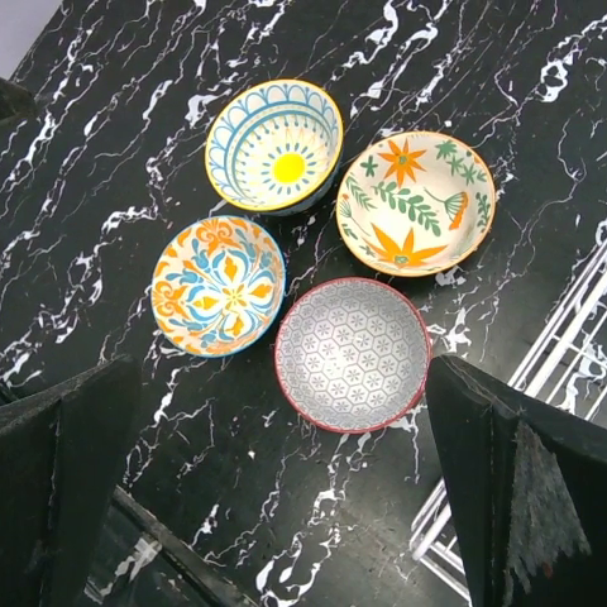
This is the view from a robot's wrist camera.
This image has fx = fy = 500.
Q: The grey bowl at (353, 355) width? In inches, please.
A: about 4.6 inches
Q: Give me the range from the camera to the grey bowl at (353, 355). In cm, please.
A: about 40.7 centimeters
